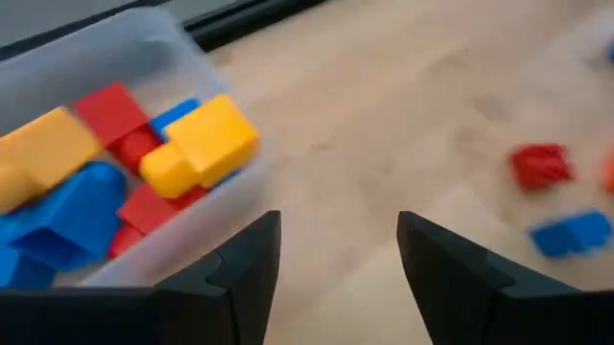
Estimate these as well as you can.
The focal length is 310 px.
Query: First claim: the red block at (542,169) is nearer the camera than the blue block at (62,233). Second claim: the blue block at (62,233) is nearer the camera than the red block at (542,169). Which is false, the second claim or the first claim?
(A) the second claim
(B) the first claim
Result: B
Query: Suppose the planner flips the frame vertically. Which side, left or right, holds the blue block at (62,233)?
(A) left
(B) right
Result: A
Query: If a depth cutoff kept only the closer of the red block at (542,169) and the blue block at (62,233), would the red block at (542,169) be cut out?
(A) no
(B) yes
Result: B
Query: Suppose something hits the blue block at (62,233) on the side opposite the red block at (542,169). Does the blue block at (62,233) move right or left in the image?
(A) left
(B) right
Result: B
